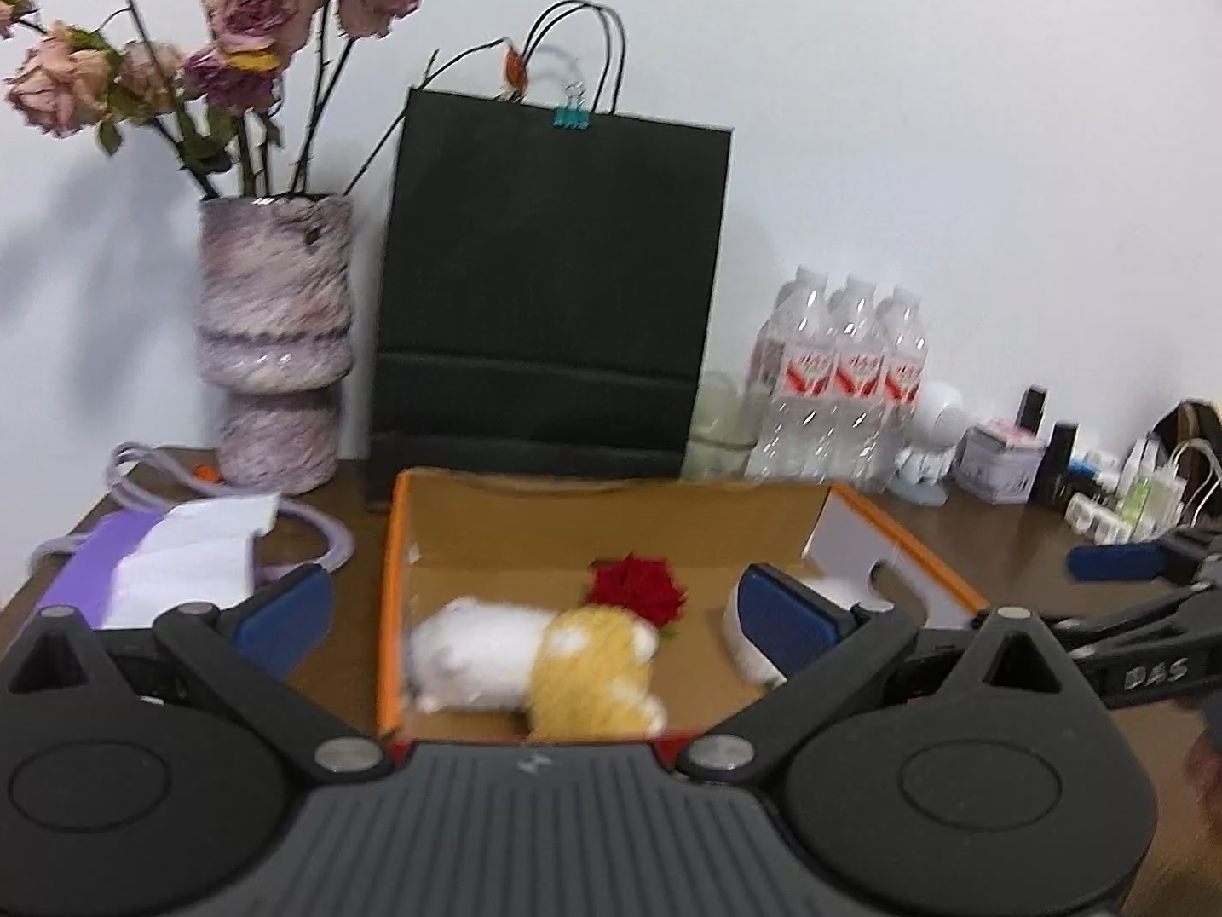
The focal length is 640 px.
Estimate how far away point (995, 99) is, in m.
0.548
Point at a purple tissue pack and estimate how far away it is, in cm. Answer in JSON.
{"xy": [90, 572], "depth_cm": 24.4}
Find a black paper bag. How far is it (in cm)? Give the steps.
Location: (549, 300)
Endpoints: (379, 289), (706, 334)
Size in pixels = √((706 − 379)² + (334 − 289)²) = 330 px
True size ≈ 25.1 cm
Distance from the camera = focal length × true size ÷ size in pixels = 640 × 25.1 ÷ 330 = 48.7 cm
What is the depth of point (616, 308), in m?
0.477
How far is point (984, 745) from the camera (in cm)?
5.0
